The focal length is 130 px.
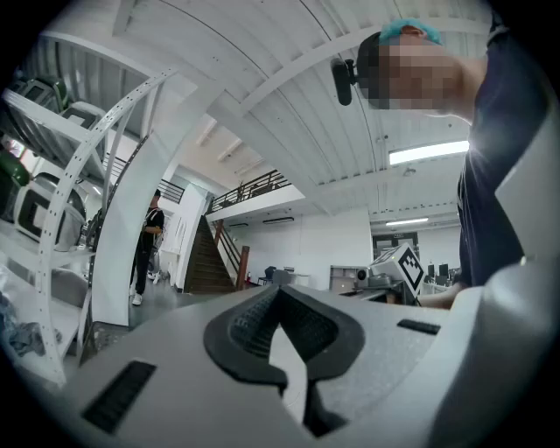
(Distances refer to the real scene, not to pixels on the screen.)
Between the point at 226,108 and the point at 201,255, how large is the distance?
3578 mm

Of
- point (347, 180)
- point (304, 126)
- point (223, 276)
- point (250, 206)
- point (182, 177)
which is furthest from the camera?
point (182, 177)

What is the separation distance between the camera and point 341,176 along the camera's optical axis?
2.269 meters

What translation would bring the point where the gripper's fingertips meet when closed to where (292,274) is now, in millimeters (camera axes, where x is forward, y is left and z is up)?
(3119, -331, -1293)

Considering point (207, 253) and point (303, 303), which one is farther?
point (207, 253)

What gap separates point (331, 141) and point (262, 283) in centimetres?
411.3

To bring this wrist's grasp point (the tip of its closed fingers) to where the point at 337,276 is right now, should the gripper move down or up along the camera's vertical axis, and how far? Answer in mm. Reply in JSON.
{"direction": "down", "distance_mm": 1274}

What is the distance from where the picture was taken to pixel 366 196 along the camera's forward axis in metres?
2.732

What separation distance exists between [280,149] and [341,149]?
911mm

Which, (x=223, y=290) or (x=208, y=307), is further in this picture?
(x=223, y=290)

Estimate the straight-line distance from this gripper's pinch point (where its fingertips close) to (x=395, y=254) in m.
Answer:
0.171

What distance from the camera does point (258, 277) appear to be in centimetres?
415.8

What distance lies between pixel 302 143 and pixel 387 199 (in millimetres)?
2573

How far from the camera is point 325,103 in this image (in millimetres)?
1133

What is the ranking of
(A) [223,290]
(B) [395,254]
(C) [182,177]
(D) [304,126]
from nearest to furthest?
(B) [395,254]
(D) [304,126]
(A) [223,290]
(C) [182,177]

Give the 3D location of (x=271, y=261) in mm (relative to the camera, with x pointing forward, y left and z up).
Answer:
(4087, 245, -1257)

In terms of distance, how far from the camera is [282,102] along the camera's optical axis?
1.199 metres

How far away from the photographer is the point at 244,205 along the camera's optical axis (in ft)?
13.382

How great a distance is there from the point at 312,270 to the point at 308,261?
0.935ft

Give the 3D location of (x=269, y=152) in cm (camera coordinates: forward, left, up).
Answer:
(171.6, 13.2, 96.3)

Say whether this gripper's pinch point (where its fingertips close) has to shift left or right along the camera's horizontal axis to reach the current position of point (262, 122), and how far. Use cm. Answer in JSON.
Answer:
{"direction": "left", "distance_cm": 23.2}

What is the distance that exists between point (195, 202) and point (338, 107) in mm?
3341

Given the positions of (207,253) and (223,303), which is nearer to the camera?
(223,303)

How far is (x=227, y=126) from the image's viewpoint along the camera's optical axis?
1311 millimetres

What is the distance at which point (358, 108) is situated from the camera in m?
1.079

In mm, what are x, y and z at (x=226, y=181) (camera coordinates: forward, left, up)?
(6095, 2613, 1977)

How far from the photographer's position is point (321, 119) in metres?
1.337
